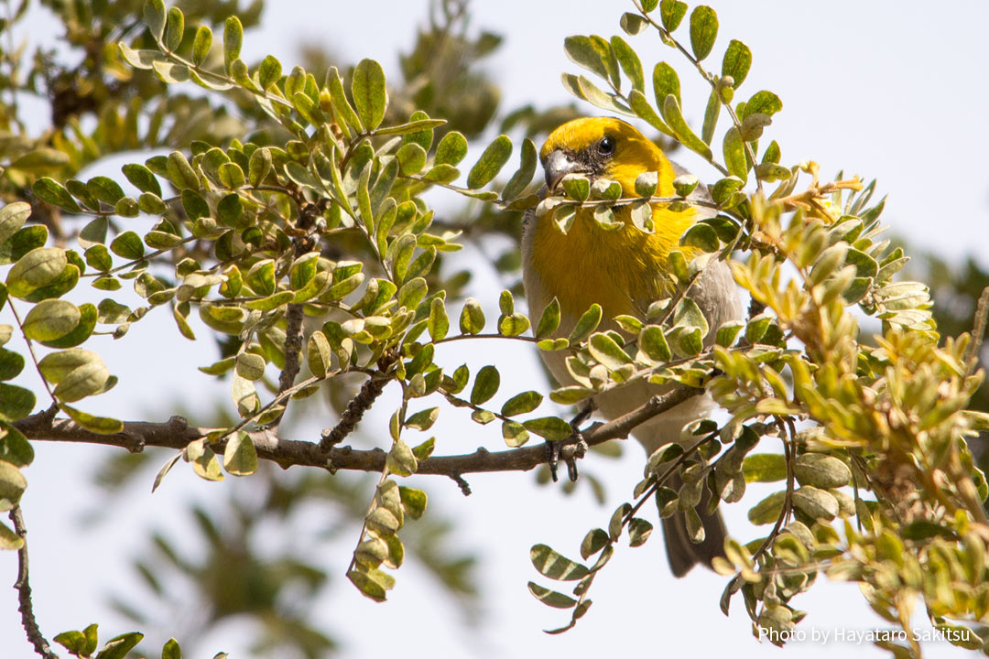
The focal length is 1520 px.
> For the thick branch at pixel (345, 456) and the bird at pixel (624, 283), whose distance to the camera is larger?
The bird
